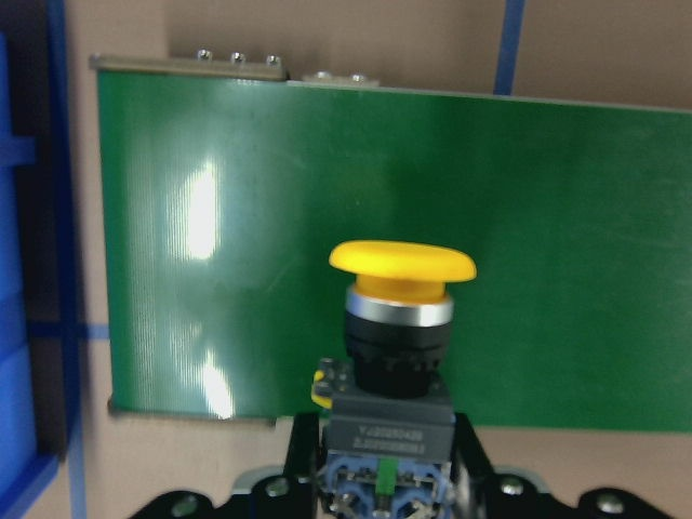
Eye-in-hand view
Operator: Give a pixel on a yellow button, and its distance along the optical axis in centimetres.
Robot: <401, 313>, 13.4 centimetres
